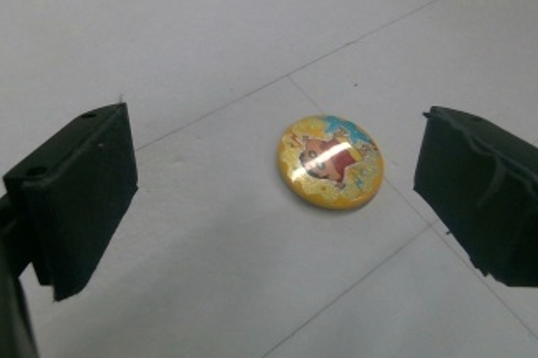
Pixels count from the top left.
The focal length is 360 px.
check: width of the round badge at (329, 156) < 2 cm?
No

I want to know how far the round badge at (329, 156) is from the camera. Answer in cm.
Looks like 14.6 cm.

